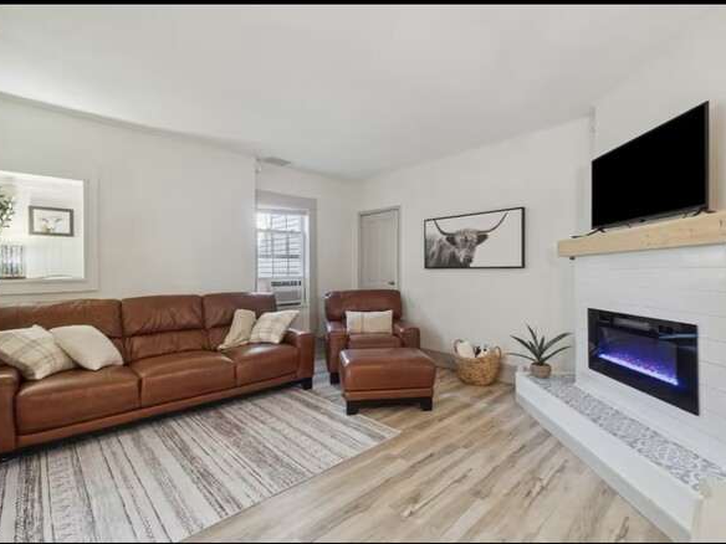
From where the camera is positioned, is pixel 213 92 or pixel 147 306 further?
pixel 147 306

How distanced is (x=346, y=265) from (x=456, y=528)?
4.09m

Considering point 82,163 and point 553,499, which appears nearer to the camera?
point 553,499

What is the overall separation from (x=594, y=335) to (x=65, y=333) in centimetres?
401

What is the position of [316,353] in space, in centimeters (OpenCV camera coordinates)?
(-66, 115, 476)

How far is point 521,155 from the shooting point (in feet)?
11.6

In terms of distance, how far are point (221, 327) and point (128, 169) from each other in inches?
71.8

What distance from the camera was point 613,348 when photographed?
95.2 inches

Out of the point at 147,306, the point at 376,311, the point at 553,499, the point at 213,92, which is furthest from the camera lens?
the point at 376,311

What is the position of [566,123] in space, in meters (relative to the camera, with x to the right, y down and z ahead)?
(1.95, -1.42, 3.21)

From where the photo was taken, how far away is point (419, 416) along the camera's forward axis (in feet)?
8.90

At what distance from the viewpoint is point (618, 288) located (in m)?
2.33

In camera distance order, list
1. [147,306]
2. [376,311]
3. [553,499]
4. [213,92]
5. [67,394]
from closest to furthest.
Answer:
[553,499], [67,394], [213,92], [147,306], [376,311]

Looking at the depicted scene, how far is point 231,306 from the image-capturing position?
3.55m

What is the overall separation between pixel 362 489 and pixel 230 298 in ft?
7.96

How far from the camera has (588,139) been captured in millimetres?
3066

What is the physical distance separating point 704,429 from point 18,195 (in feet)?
17.2

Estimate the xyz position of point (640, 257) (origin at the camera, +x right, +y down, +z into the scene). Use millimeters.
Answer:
(1779, -91, 2136)

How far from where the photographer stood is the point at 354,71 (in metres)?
2.36

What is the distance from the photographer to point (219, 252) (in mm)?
3973

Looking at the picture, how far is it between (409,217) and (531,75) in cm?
241

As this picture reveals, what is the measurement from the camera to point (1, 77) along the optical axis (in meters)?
2.46
